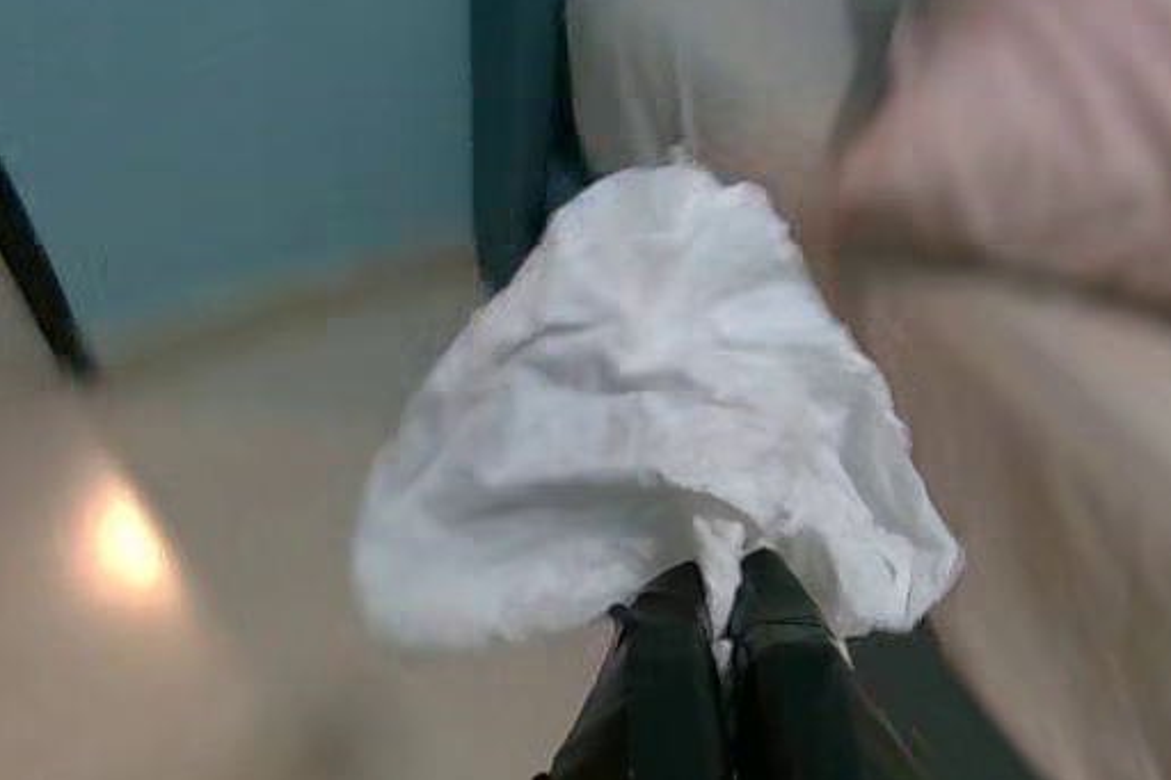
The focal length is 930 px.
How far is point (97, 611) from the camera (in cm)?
86.4
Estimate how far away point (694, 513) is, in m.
0.106
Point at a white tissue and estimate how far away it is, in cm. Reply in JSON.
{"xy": [657, 403], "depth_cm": 11.5}
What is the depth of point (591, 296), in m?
0.123
